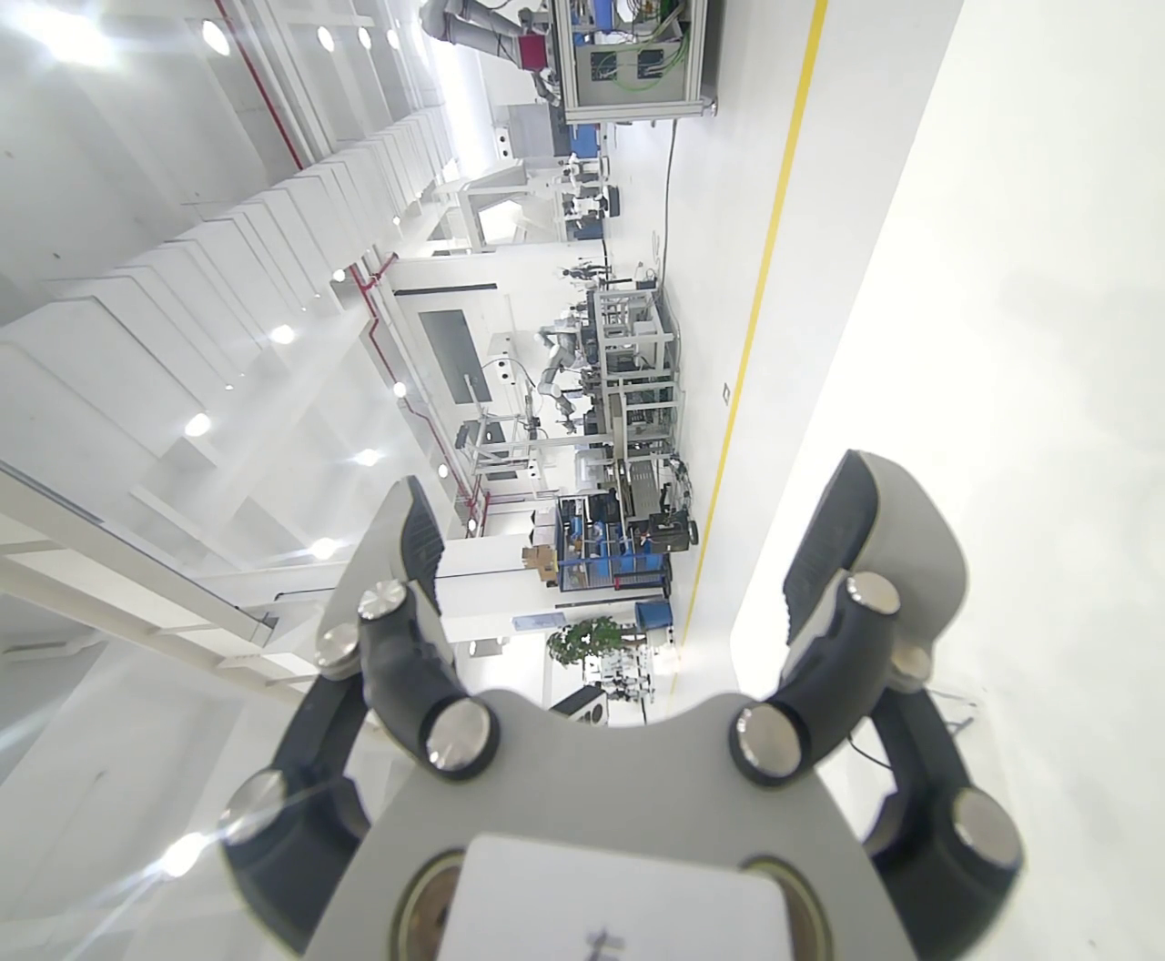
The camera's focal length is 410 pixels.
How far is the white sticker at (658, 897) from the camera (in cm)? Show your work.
Actual size ≈ 3.5 cm
Endpoints: (454, 897), (783, 897)
Apparent size = 783 - 454 = 329 px
Depth = focal length × actual size / apparent size = 410 × 3.5 / 329 = 4.4 cm
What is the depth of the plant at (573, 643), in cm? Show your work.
Actual size ≈ 116.3 cm
Endpoints: (548, 652), (620, 628)
Apparent size = √((620 - 548)² + (652 - 628)²) = 76 px
Depth = focal length × actual size / apparent size = 410 × 116.3 / 76 = 627.4 cm
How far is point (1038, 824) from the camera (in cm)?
22.1
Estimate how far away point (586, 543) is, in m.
5.539
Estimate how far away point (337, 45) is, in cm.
407.9
